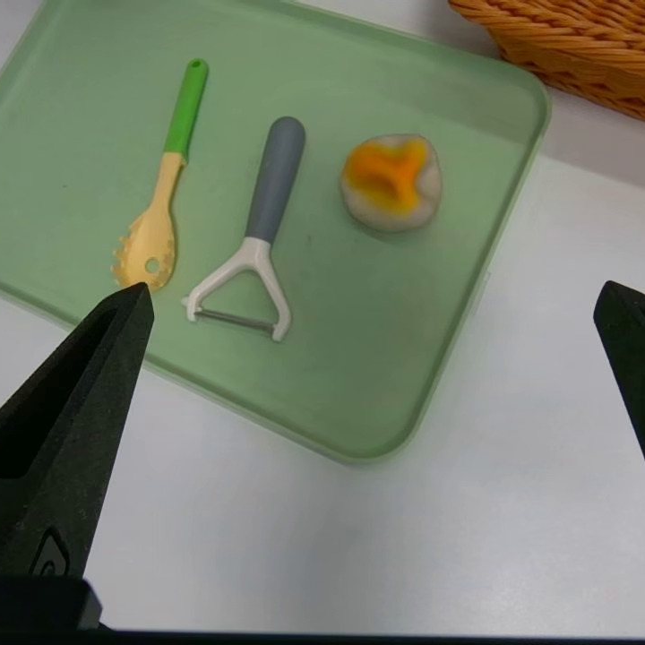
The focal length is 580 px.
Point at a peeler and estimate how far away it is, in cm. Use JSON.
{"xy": [287, 133], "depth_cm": 36.8}
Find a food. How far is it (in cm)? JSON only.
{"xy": [391, 176], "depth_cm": 32.5}
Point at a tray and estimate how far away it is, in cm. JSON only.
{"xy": [40, 191], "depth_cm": 41.2}
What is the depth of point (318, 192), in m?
0.378
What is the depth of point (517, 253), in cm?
34.9
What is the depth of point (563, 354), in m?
0.331
